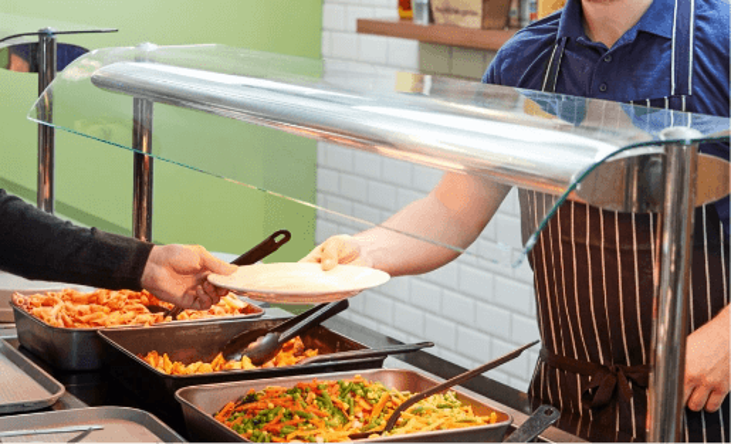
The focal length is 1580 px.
<question>How much does the white plate measure along its longest side (m)? Number only.</question>
<answer>0.25</answer>
<question>please estimate depth for the stainless steel food tray at column 207, row 351
Measure in m. Number only.</question>
<answer>2.51</answer>
<question>How far does the camera sit from the metal food container at column 391, row 378 (m)? Number only.</question>
<answer>2.32</answer>
